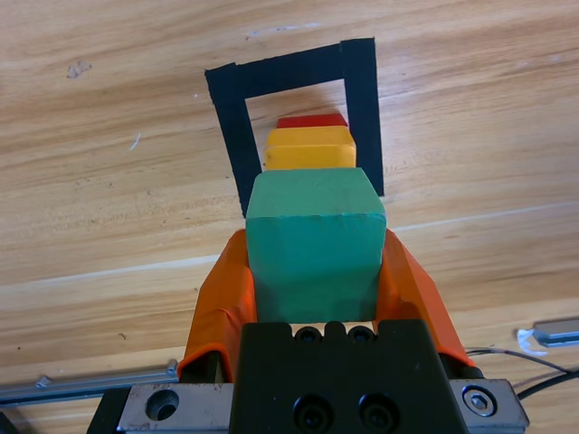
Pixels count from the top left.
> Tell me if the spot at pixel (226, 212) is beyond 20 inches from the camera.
no
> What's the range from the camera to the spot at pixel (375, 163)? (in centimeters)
roughly 24.1 centimeters
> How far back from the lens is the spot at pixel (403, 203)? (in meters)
roughly 0.254 meters
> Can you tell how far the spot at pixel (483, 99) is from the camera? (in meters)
roughly 0.220 meters
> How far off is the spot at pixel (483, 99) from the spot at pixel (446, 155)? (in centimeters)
roughly 4.0 centimeters
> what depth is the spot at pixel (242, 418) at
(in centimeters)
roughly 6.1 centimeters
